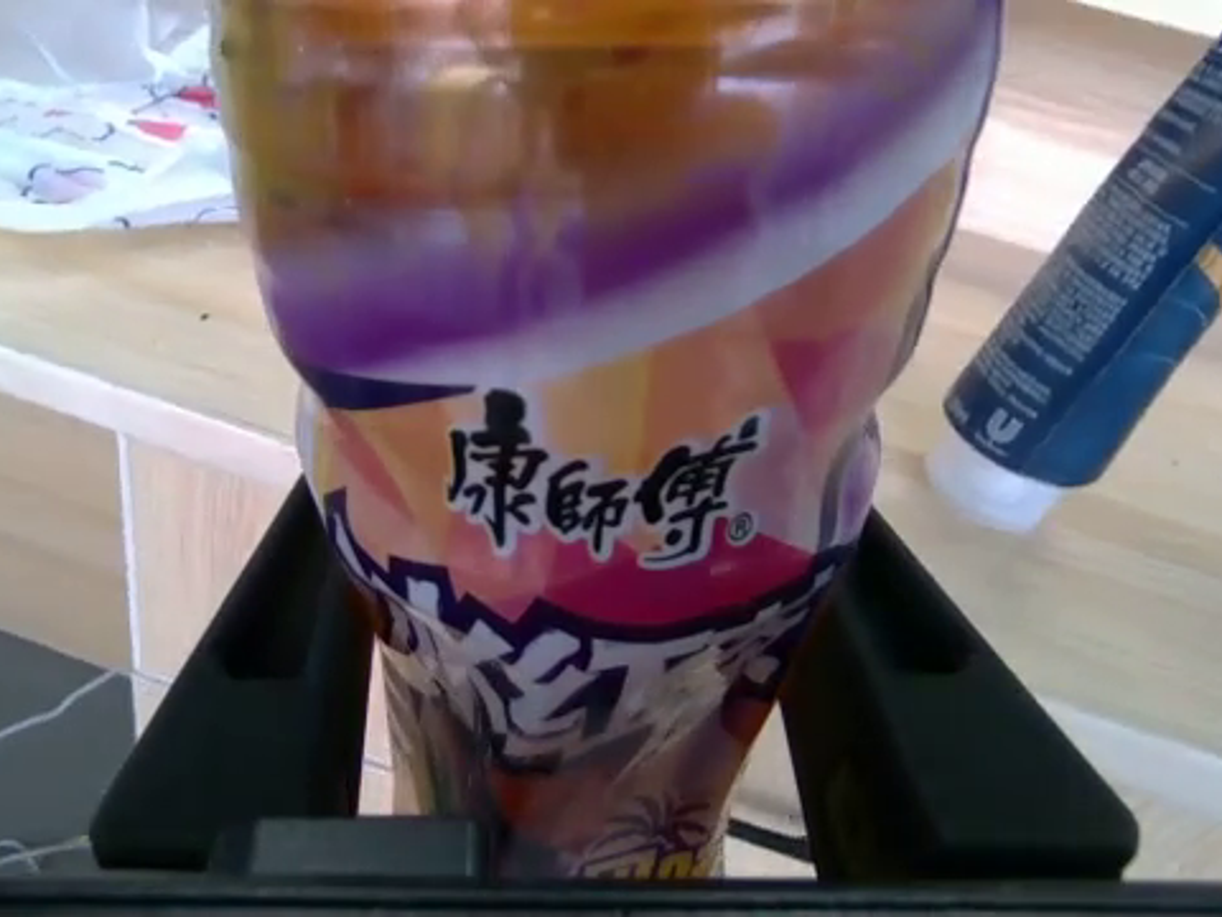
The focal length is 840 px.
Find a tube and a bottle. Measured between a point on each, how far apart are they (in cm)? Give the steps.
Tube: pixel (1144, 255), depth: about 25.7 cm
Bottle: pixel (581, 383), depth: about 6.4 cm
Offset across the image: about 20.1 cm
Depth offset = 25.7 - 6.4 = 19.3 cm
Straight-line distance = sqrt(offset across the image^2 + depth offset^2) = sqrt(20.1^2 + 19.3^2) = 27.9 cm
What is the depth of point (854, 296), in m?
0.064
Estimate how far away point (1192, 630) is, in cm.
30.8
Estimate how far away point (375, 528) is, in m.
0.080
